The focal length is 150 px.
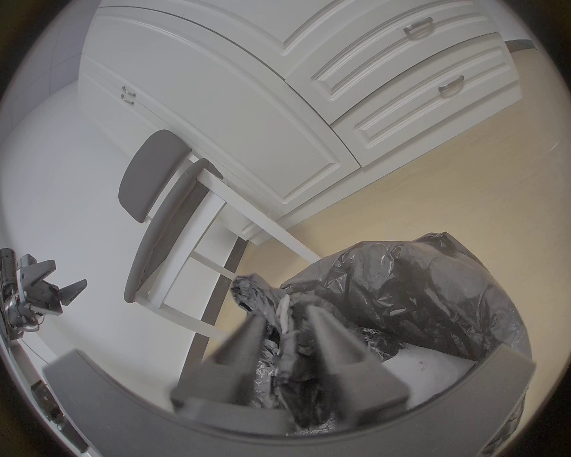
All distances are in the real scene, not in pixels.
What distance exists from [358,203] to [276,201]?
34.6 cm

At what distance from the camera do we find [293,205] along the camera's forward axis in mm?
687

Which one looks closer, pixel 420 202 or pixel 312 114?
pixel 420 202

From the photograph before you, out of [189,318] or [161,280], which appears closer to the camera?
[161,280]

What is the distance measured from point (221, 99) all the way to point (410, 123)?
58.7 cm

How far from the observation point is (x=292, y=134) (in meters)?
0.449

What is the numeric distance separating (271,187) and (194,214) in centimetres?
41.4

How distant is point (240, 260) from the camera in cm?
112.7

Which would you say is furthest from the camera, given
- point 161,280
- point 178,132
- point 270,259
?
point 270,259

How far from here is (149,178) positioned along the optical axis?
1.559 feet

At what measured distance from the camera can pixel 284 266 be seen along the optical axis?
0.651m

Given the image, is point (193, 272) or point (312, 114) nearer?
point (312, 114)

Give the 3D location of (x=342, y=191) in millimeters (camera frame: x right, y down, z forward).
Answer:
(228, -148, 580)

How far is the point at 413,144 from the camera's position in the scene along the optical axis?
364 mm

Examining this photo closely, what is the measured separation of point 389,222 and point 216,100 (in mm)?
654

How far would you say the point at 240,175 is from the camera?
62.2cm

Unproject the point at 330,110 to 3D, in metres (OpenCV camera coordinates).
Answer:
(0.128, -0.332, 0.359)

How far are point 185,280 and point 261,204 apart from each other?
679 millimetres

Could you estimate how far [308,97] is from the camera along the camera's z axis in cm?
34.6

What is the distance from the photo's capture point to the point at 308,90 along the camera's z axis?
329mm

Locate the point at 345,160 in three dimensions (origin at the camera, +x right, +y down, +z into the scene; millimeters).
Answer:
(203, -230, 472)

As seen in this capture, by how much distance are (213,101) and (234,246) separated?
94.3cm

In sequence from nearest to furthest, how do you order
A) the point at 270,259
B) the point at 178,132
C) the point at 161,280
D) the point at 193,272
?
the point at 161,280, the point at 178,132, the point at 270,259, the point at 193,272
